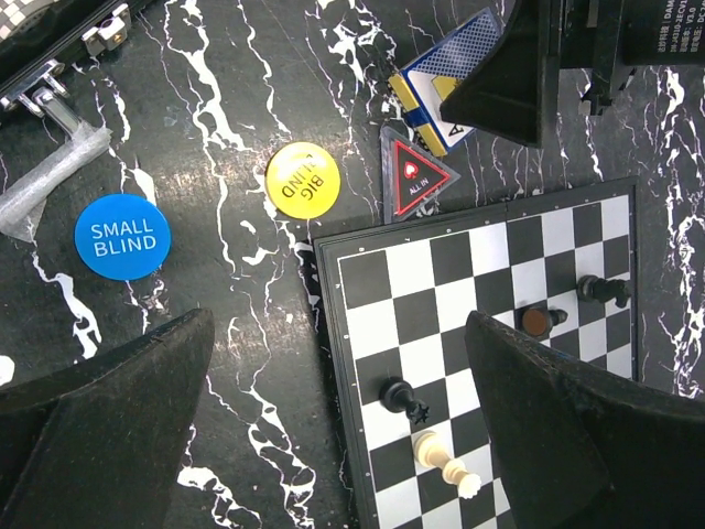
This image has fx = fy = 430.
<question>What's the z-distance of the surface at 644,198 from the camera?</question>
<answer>427 mm.</answer>
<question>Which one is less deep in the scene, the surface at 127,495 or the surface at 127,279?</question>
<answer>The surface at 127,495.</answer>
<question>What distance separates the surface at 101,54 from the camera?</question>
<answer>237 mm.</answer>
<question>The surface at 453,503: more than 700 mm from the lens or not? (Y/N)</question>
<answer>N.</answer>
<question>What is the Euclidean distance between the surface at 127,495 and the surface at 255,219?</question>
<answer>206 mm.</answer>
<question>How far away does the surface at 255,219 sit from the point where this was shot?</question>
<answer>281 mm.</answer>
